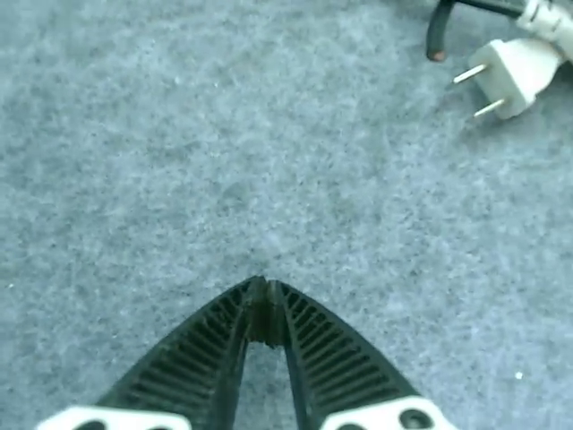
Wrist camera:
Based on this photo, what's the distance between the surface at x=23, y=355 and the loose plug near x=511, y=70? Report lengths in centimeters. 17.6
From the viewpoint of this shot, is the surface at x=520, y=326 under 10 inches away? yes
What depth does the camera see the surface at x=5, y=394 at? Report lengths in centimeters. 12.4
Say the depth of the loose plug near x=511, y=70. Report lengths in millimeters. 126
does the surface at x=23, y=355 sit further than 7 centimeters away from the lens yes
